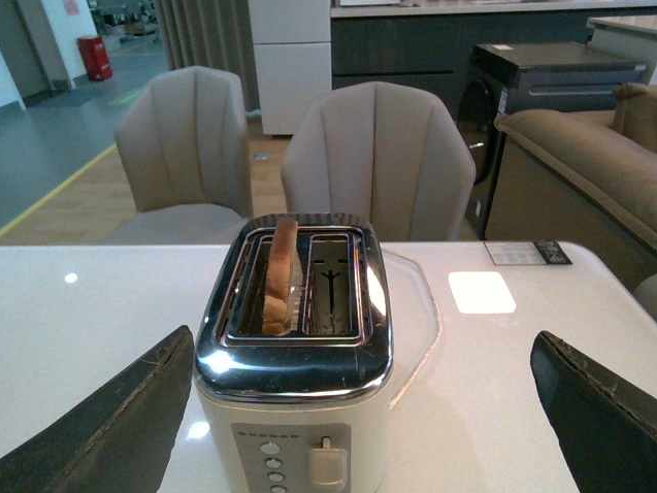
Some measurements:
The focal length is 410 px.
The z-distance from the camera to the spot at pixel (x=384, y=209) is 1.19 meters.
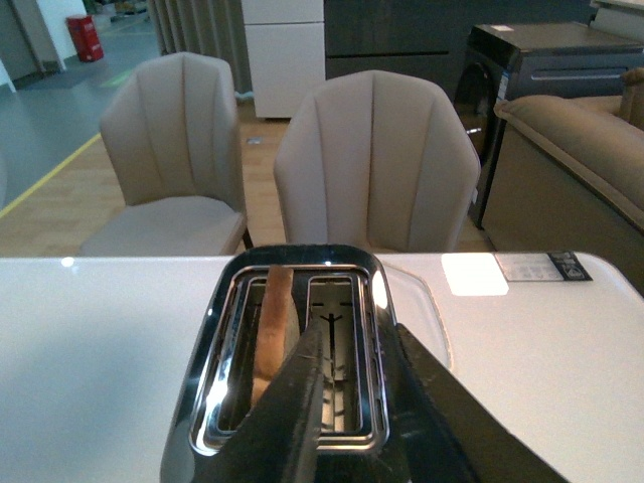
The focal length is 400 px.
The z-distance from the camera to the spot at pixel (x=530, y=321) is 0.56 meters.
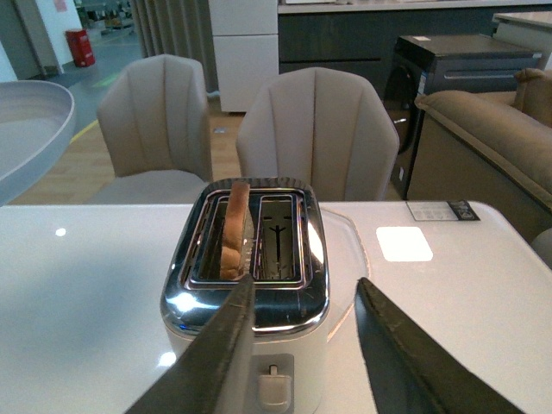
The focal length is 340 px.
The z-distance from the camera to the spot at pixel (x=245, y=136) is 1.05 meters.
